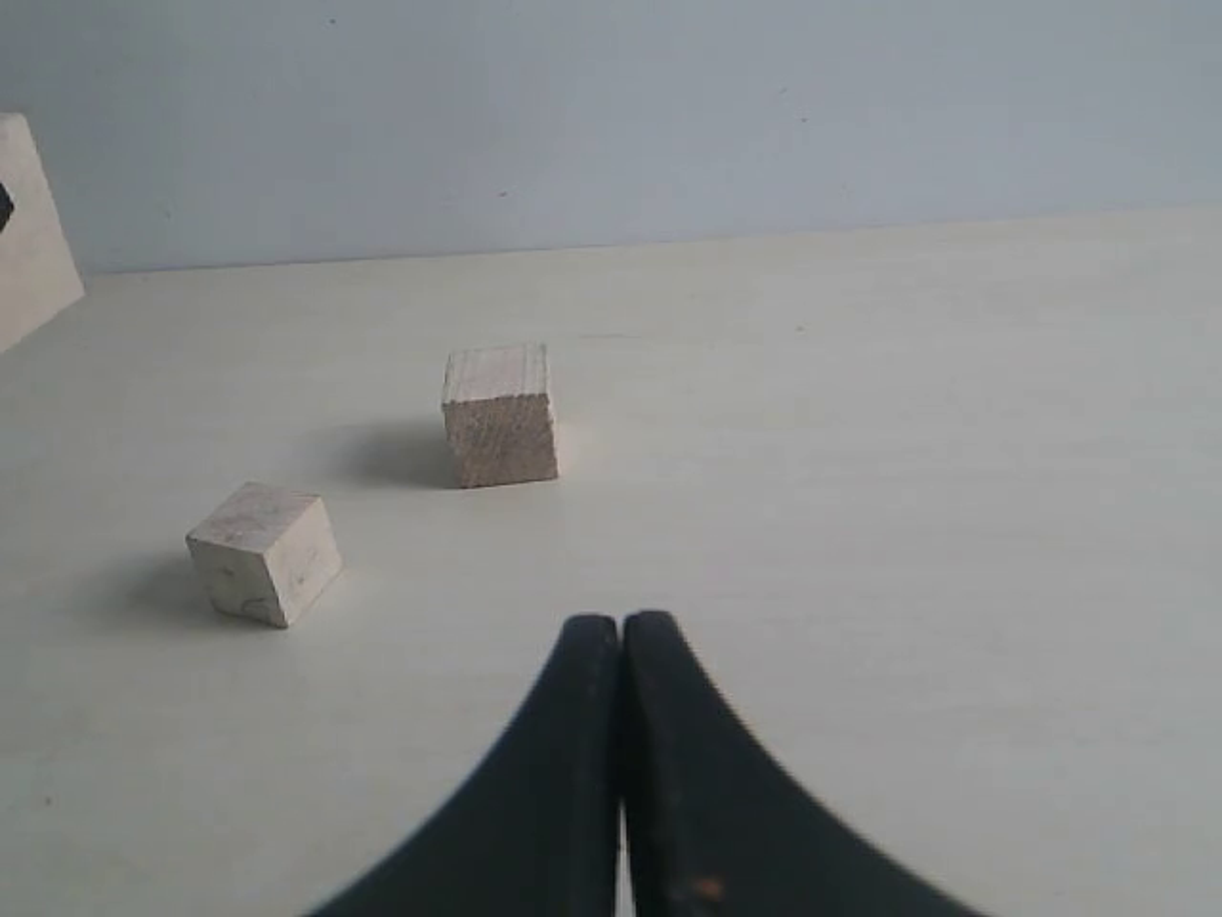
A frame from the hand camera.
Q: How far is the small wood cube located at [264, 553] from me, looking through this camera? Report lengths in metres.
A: ~0.364 metres
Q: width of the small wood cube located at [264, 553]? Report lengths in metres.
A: ~0.061 metres
